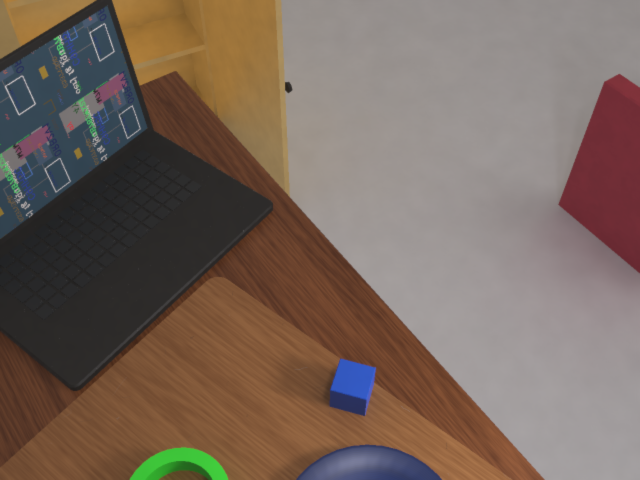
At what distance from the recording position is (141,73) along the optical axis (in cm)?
231.6

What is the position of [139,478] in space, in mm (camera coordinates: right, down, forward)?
(-177, 233, 745)

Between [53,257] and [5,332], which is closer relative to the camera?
[5,332]

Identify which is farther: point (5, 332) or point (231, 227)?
point (231, 227)

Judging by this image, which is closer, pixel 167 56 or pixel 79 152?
pixel 79 152

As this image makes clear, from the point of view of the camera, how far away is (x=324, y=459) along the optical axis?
76.3 cm

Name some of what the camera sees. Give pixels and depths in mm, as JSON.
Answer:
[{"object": "block", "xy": [352, 387], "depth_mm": 790}]

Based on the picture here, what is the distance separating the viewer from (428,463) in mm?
779

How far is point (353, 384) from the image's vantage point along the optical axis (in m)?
0.792

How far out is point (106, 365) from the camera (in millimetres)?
847

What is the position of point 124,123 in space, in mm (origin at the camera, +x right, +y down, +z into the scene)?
(-262, -156, 1021)

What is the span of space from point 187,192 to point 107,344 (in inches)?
9.35

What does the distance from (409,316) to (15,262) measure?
1.171 metres

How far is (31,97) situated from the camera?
88.8 centimetres

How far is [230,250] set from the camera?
3.121 ft

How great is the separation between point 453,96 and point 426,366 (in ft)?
5.660

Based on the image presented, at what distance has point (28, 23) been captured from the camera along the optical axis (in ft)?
6.685

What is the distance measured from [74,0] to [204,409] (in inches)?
62.14
